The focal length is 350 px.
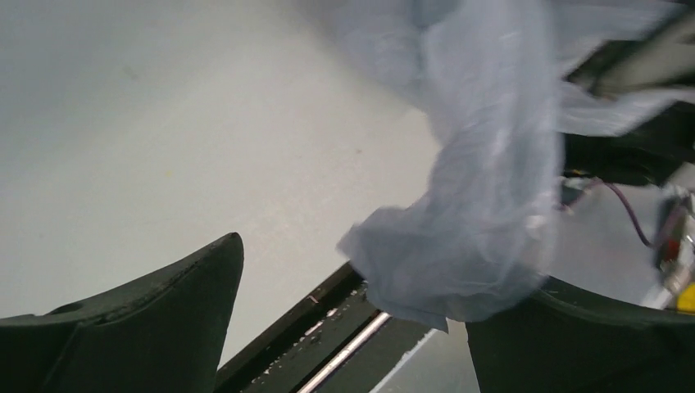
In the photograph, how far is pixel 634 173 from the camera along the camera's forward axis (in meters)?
0.379

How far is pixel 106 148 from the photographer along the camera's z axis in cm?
24.7

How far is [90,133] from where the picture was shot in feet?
0.791

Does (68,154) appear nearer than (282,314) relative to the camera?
Yes

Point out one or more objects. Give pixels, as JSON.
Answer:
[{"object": "bag", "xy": [484, 205]}]

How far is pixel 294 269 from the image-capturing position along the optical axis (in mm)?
334

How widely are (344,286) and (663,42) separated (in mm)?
299

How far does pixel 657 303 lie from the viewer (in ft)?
2.467

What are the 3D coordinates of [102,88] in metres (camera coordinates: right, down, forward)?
(-0.170, -0.076, 0.240)

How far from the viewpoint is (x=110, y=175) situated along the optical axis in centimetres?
25.1

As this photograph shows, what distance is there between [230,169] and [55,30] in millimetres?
140

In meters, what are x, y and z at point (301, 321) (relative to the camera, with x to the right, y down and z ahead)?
(-0.047, 0.122, 0.346)

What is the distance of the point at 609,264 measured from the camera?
2.033 ft

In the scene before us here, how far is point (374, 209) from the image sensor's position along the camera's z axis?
14.33 inches

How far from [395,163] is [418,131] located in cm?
4.4

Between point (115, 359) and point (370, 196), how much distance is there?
0.300 metres

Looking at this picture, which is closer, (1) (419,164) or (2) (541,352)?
(2) (541,352)

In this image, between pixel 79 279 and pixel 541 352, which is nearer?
pixel 541 352
